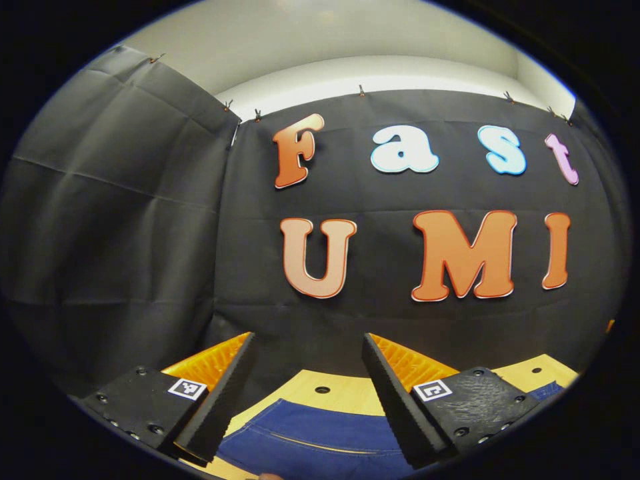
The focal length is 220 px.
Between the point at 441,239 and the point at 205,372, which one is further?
the point at 441,239

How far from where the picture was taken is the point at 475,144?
51.7 centimetres

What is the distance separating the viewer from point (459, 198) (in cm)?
52.5

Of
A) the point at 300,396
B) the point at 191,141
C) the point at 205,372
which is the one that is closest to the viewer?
the point at 205,372

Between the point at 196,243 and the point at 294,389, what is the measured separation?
2.264ft

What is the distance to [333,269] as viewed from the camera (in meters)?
0.626

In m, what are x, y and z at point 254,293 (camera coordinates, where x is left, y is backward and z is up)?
(0.229, -0.700, -0.213)

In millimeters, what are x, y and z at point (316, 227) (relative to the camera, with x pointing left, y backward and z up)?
(11, -672, 44)

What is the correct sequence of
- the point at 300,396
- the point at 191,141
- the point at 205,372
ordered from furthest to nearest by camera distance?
the point at 191,141
the point at 300,396
the point at 205,372

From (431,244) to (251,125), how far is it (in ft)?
3.214

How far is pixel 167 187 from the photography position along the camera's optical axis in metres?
0.601

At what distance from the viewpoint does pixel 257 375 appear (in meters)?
0.634

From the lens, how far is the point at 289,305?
0.651 metres

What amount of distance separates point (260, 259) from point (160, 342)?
51.3 cm

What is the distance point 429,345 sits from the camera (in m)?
0.485

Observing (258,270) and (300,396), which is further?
(258,270)

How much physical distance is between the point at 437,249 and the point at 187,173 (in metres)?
0.909

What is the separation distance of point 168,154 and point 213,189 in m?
0.272

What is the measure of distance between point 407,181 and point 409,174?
30mm

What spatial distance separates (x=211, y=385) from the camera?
0.069 m

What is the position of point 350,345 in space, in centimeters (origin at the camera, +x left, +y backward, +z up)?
(-9.5, -56.7, -36.0)

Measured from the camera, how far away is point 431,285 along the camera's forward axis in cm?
52.0

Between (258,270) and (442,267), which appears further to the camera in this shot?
(258,270)
